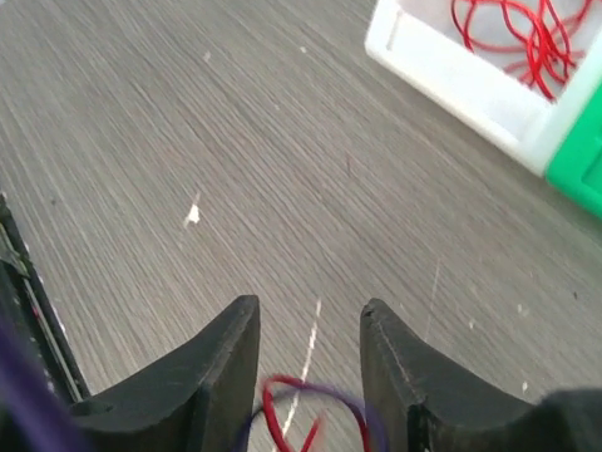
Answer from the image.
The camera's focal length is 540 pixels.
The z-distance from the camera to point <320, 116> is 32.3 centimeters.
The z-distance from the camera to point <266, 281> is 28.5 centimeters.
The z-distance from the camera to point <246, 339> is 11.5 centimeters.
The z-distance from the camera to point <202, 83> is 36.6 centimeters.
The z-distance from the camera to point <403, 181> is 28.7 centimeters.
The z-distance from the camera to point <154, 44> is 39.9 centimeters.
